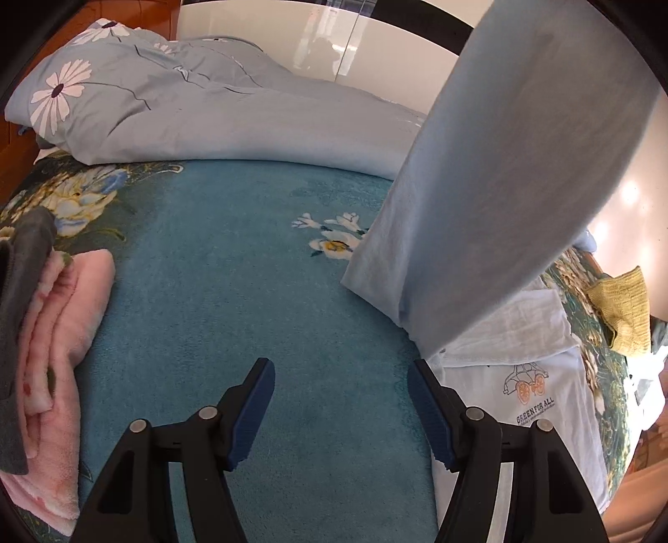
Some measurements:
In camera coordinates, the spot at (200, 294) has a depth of 196 mm.
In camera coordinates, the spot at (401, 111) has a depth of 856 mm.
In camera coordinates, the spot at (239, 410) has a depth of 77 mm.
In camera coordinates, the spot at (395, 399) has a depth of 185 mm.
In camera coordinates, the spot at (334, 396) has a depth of 177 mm.
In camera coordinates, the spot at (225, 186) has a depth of 297 mm.
